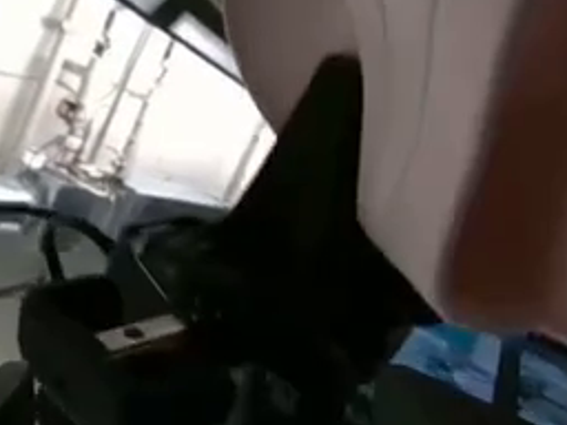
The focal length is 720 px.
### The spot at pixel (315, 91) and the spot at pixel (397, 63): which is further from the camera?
The spot at pixel (315, 91)

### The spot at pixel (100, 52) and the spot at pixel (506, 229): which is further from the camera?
The spot at pixel (100, 52)

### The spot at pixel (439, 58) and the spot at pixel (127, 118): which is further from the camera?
The spot at pixel (127, 118)

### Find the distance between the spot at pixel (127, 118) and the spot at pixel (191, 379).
About 3.258 m

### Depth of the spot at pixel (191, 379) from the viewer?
About 0.186 m

